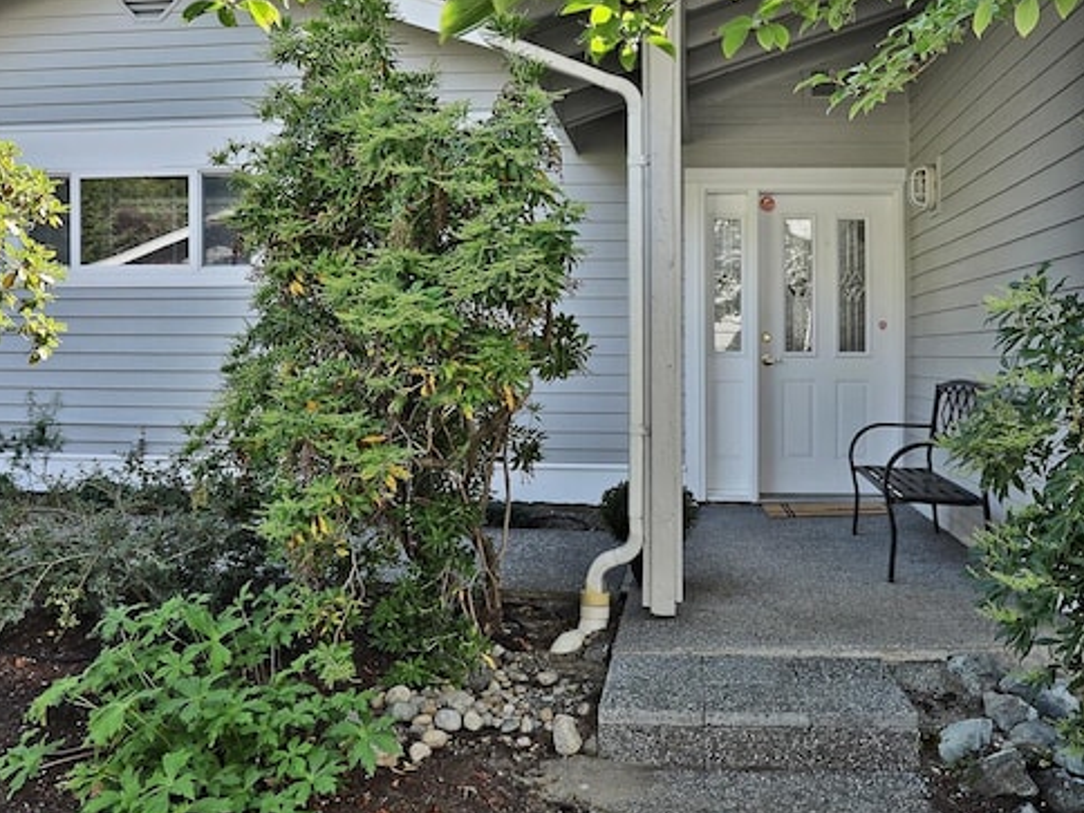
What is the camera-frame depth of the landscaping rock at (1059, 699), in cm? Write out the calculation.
Opposite edges: (1045, 686), (1068, 718)
True size across the line of sight ≈ 11.6 cm
Size in pixels = √((1068 - 1045)² + (718 - 686)²) = 39 px
Focal length ≈ 830 px
Depth = focal length · true size / size in pixels = 830 · 11.6 / 39 = 246.9 cm
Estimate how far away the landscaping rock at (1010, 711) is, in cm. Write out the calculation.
Opposite edges: (985, 691), (1025, 722)
True size across the line of sight ≈ 14.7 cm
Size in pixels = √((1025 - 985)² + (722 - 691)²) = 51 px
Depth = focal length · true size / size in pixels = 830 · 14.7 / 51 = 239.2 cm
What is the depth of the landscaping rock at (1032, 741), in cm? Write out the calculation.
Opposite edges: (1006, 737), (1058, 737)
True size across the line of sight ≈ 14.2 cm
Size in pixels = 1058 - 1006 = 52 px
Depth = focal length · true size / size in pixels = 830 · 14.2 / 52 = 226.7 cm
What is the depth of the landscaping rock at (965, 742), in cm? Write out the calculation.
Opposite edges: (937, 752), (993, 725)
True size across the line of sight ≈ 17.3 cm
Size in pixels = √((993 - 937)² + (752 - 725)²) = 62 px
Depth = focal length · true size / size in pixels = 830 · 17.3 / 62 = 231.6 cm
